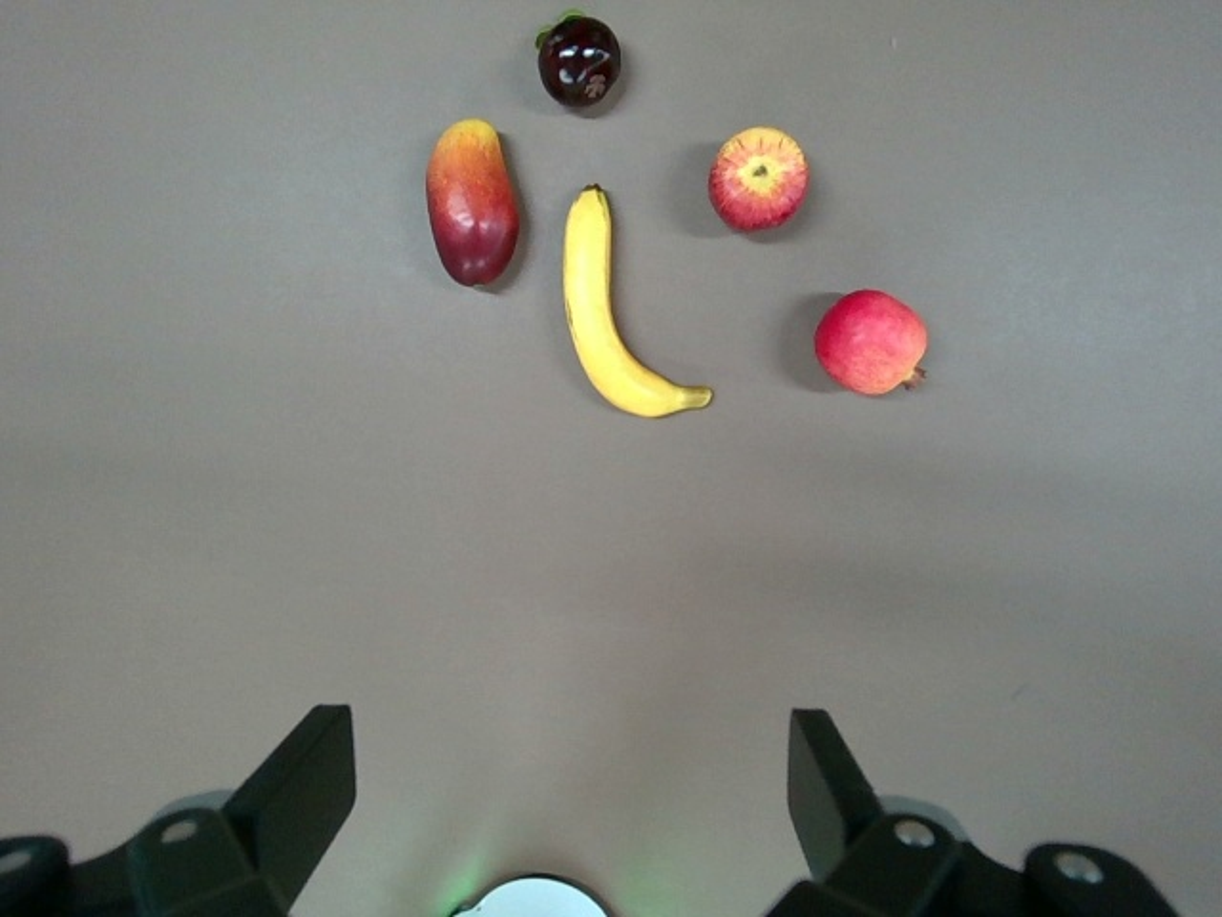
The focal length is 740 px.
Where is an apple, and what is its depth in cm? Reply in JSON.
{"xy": [757, 176], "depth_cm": 51.7}
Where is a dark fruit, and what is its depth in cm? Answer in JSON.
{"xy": [579, 48], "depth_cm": 52.4}
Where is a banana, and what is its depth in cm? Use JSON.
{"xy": [642, 392], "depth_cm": 58.6}
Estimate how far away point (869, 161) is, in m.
0.570
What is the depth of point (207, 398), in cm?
64.6
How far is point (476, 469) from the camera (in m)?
0.642
